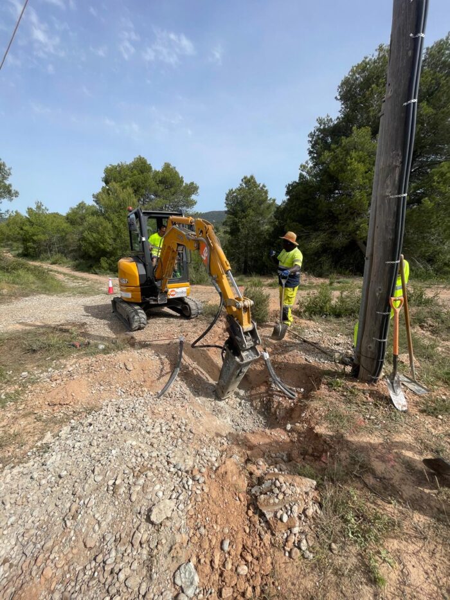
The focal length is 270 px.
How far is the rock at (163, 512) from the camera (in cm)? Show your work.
Edges: (149, 520), (174, 502)
Actual size ~ 23.9 cm
Apparent size = sqrt((174 - 149)**2 + (520 - 502)**2) = 31 px
Depth = focal length * actual size / apparent size = 270 * 23.9 / 31 = 208.2 cm
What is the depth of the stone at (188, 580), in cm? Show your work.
Edges: (188, 561), (188, 598)
Actual size ~ 22.9 cm
Apparent size = 598 - 561 = 37 px
Depth = focal length * actual size / apparent size = 270 * 22.9 / 37 = 167.1 cm
